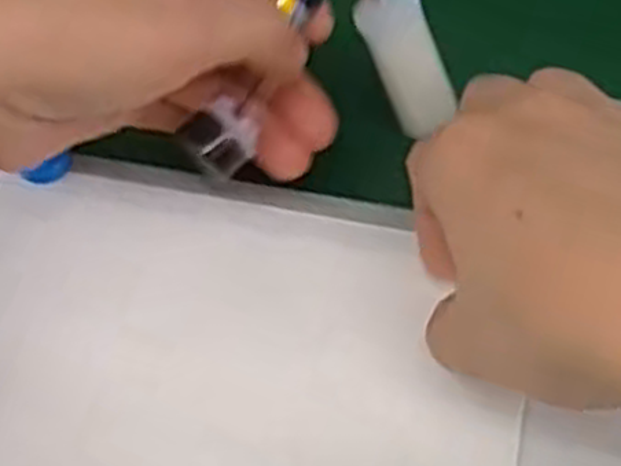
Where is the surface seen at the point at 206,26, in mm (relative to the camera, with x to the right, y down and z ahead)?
(-28, -55, 280)

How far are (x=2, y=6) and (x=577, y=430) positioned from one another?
0.197 metres

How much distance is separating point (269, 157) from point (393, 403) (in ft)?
0.264

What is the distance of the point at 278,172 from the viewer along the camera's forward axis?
12.53 inches

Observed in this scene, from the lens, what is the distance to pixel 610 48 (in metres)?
0.556

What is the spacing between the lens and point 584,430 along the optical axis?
0.312 metres

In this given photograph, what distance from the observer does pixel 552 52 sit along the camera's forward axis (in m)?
0.565

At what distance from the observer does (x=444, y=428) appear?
31.1 cm

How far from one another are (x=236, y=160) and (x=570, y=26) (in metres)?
0.302

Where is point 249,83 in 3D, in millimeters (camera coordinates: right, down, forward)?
(-19, -47, 329)

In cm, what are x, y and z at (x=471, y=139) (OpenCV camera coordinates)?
(4.0, -2.4, 26.6)

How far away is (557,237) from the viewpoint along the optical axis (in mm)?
235

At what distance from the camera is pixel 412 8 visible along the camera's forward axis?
33.3cm

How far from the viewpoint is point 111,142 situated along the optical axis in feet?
1.083

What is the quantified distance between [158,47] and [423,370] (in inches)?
4.85

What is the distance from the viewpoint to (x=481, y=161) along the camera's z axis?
0.842 feet
